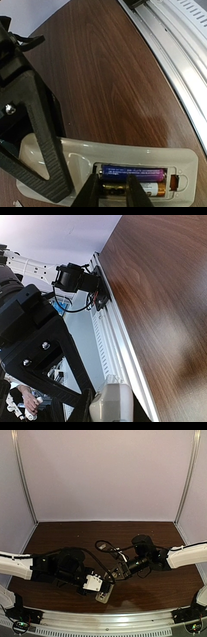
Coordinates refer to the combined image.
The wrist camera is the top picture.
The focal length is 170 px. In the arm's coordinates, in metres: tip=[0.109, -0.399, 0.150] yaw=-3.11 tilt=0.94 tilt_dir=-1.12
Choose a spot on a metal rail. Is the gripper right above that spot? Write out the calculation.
Metal rail: pixel (205, 70)
Spot straight below the gripper: (113, 180)
Error right in the picture ≈ 0.081 m
Error up in the picture ≈ 0.132 m
Picture right, in the arm's axes = (cos(yaw), sin(yaw)) = (cos(-3.11), sin(-3.11)) = (-1.000, -0.032)
Picture up, in the arm's axes = (-sin(yaw), cos(yaw)) = (0.032, -1.000)
Move = error right · picture right + error up · picture up = 0.081 · (-1.000, -0.032) + 0.132 · (0.032, -1.000) = (-0.077, -0.135) m
Target = tip + move = (0.109, -0.399) + (-0.077, -0.135) = (0.032, -0.534) m
Length of the move = √((-0.077)² + (-0.135)²) = 0.155 m
Lined up (within 0.02 m)? 0.155 ≥ 0.02, so no
